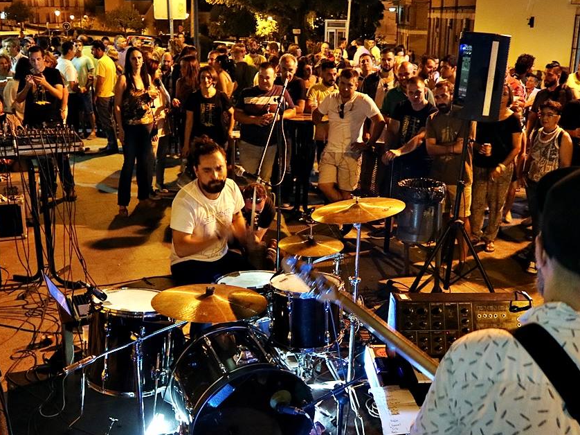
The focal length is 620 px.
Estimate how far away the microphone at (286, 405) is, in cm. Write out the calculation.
Opposite edges: (274, 393), (308, 417)
Physical size parallel to the image plane ≈ 22.4 cm
Size in pixels = √((308 − 274)² + (417 − 393)²) = 42 px
Distance from the camera = focal length × physical size / size in pixels = 620 × 22.4 / 42 = 330.7 cm
